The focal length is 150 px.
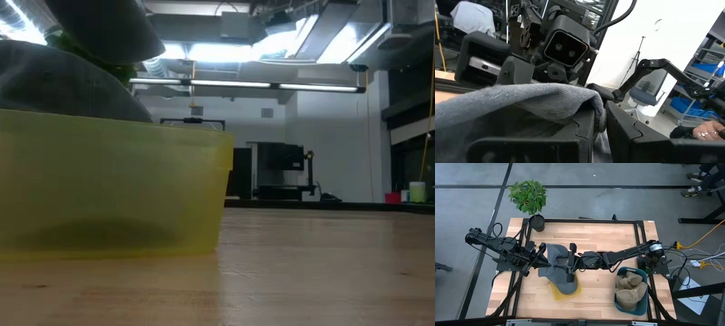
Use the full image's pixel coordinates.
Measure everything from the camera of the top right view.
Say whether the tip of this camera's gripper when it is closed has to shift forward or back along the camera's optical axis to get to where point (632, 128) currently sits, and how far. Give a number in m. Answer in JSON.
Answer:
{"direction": "back", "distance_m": 0.045}

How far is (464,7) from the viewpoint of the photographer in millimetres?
2569

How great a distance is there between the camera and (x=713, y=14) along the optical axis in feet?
9.183

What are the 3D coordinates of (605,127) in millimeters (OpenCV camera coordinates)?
(13, 24, 79)

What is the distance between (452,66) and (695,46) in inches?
179.20

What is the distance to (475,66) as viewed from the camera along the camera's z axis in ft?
0.560

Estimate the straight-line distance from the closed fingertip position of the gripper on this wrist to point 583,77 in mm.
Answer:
666

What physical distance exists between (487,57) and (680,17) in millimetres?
3667

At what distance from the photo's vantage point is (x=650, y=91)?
2847mm

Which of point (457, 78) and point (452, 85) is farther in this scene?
point (452, 85)

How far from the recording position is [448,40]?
2.538 m

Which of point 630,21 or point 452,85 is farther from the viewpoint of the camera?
point 630,21

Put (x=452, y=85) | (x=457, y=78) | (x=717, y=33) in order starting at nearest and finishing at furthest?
1. (x=457, y=78)
2. (x=452, y=85)
3. (x=717, y=33)

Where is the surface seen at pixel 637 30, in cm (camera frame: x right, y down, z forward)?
(122.8, -116.2, 319.9)

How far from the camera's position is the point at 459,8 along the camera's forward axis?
2.524 m

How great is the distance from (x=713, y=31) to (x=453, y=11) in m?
5.364

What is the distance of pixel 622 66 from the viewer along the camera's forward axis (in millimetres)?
3530

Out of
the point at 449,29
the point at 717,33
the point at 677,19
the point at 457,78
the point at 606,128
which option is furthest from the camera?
the point at 717,33

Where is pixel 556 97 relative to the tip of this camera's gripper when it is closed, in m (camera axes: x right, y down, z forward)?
(-0.027, -0.009, -0.008)

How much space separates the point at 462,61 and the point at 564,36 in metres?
0.118

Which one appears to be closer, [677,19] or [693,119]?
[677,19]

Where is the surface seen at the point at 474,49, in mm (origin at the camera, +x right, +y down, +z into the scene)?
(-124, -39, 168)

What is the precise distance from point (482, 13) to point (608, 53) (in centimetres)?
264.3

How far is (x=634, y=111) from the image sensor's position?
3.094 metres

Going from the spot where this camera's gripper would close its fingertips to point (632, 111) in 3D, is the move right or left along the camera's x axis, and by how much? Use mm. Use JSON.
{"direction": "right", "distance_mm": 1060}

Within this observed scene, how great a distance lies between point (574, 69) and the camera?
0.208m

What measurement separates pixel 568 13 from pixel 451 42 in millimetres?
3308
